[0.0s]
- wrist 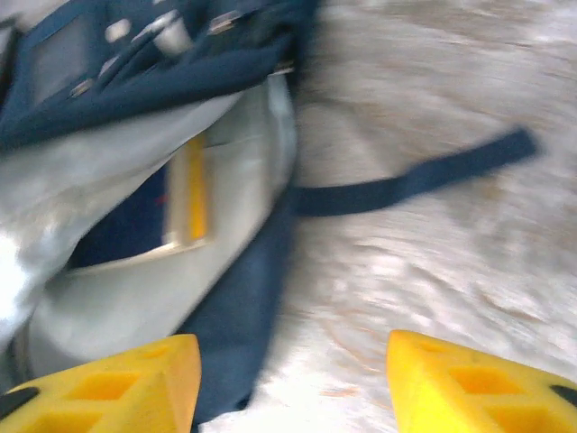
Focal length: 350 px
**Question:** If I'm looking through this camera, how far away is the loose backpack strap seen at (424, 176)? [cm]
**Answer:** The distance between the lens and the loose backpack strap seen at (424, 176) is 25.1 centimeters.

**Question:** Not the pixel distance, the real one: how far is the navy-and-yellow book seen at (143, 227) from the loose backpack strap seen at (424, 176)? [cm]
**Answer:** The Euclidean distance from the navy-and-yellow book seen at (143, 227) to the loose backpack strap seen at (424, 176) measures 21.2 centimeters.

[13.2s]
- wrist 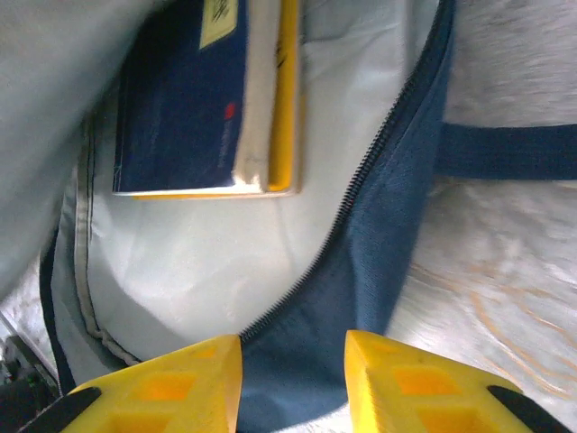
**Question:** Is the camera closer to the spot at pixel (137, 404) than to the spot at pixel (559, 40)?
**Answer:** Yep.

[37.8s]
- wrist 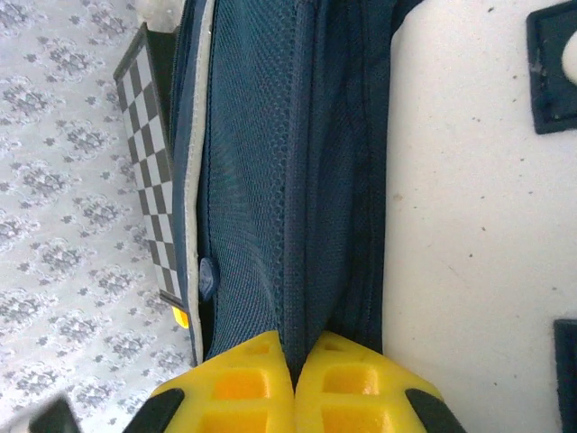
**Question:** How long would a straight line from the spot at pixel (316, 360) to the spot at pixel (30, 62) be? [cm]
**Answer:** A straight line from the spot at pixel (316, 360) to the spot at pixel (30, 62) would be 61.3 centimeters long.

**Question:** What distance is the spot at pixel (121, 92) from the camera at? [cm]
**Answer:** The depth at the spot at pixel (121, 92) is 51.8 centimeters.

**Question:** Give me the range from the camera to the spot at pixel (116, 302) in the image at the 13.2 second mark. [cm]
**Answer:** Seen from the camera, the spot at pixel (116, 302) in the image at the 13.2 second mark lies at a depth of 31.8 centimeters.

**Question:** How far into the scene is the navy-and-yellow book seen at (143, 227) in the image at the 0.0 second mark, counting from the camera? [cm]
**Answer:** Along the camera's viewing axis, the navy-and-yellow book seen at (143, 227) in the image at the 0.0 second mark is 26.9 centimeters out.

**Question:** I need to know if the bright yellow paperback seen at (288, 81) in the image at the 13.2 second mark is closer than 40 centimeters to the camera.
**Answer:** Yep.

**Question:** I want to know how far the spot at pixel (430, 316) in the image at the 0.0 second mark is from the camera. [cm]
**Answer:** The distance from the camera to the spot at pixel (430, 316) in the image at the 0.0 second mark comes out to 22.8 centimeters.

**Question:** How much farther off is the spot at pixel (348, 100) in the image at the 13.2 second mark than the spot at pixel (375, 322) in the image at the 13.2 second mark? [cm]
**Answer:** The range offset of the spot at pixel (348, 100) in the image at the 13.2 second mark beyond the spot at pixel (375, 322) in the image at the 13.2 second mark is 2.9 centimeters.

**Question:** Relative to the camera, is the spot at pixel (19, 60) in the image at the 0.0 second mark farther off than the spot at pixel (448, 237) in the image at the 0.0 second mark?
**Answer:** Yep.

